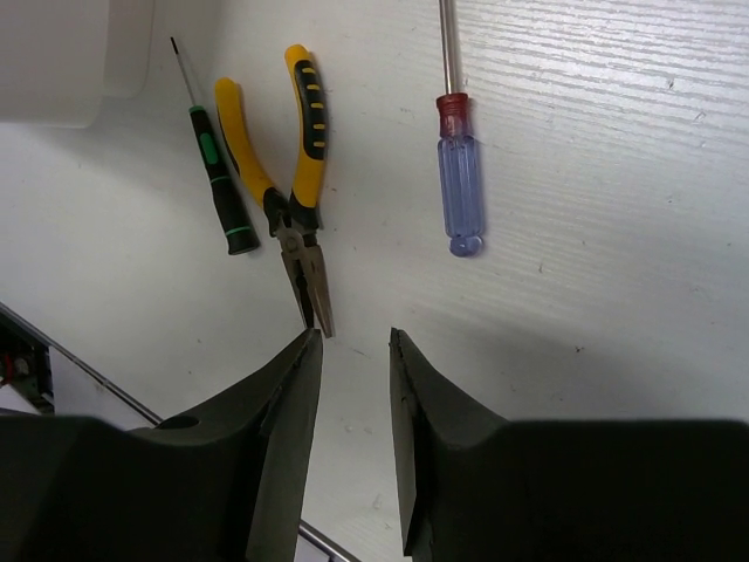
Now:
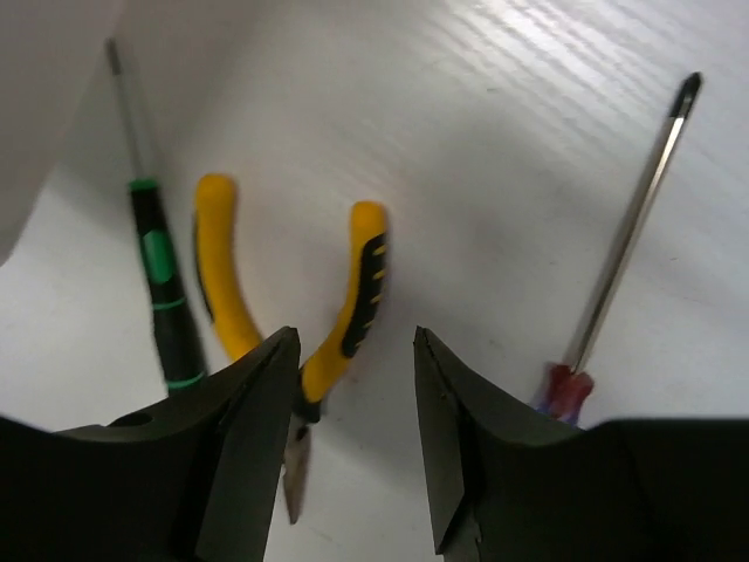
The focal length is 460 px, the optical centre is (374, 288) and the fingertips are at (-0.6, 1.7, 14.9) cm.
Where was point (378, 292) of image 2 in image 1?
[317, 100]
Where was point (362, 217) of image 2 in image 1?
[290, 52]
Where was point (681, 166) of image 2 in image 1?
out of view
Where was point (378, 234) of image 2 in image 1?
[302, 59]
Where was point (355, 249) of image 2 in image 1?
[291, 72]
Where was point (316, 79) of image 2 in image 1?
out of view
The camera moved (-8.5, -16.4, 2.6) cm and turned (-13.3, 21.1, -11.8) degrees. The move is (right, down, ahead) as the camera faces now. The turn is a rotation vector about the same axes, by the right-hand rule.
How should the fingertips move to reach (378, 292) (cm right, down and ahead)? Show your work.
In image 1: (317, 100)
Lens distortion: small
Without the rotation = (317, 100) rotated by (13.3, -21.1, 11.8) degrees = (171, -105)
Shift in y = -105 − 292 = -397 px
Pixels from centre = -105 − 288 = -393 px
Depth = (focal length × move down − pixels from centre × move ahead) ÷ shift = (460 × (-16.4) − (-393) × 2.6) ÷ (-397) = (-7544 − (-1021.8)) ÷ (-397) = -6522.2 ÷ (-397) = 16.4 cm
Right of the camera = (x − centre x) × depth ÷ focal length = (378 − 374) × 16.4 ÷ 460 = 0.1 cm
Down from the camera = (y − centre y) × depth ÷ focal length = (292 − 288) × 16.4 ÷ 460 = 0.1 cm
Offset = (right, down, depth) − fingertips = (0.1, 0.1, 16.4) − (-0.6, 1.7, 14.9) = (0.7, -1.6, 1.5) cm
Between the fingers? no
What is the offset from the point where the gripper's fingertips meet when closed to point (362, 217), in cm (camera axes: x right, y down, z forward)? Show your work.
In image 1: (290, 52)
Lens distortion: small
Without the rotation = (290, 52) rotated by (13.3, -21.1, 11.8) degrees = (142, -194)
Shift in y = -194 − 217 = -411 px
Pixels from centre = -194 − 288 = -482 px
Depth = (focal length × move down − pixels from centre × move ahead) ÷ shift = (460 × (-16.4) − (-482) × 2.6) ÷ (-411) = (-7544 − (-1253.2)) ÷ (-411) = -6290.8 ÷ (-411) = 15.3 cm
Right of the camera = (x − centre x) × depth ÷ focal length = (362 − 374) × 15.3 ÷ 460 = -0.4 cm
Down from the camera = (y − centre y) × depth ÷ focal length = (217 − 288) × 15.3 ÷ 460 = -2.4 cm
Offset = (right, down, depth) − fingertips = (-0.4, -2.4, 15.3) − (-0.6, 1.7, 14.9) = (0.2, -4.1, 0.4) cm
Between the fingers? no
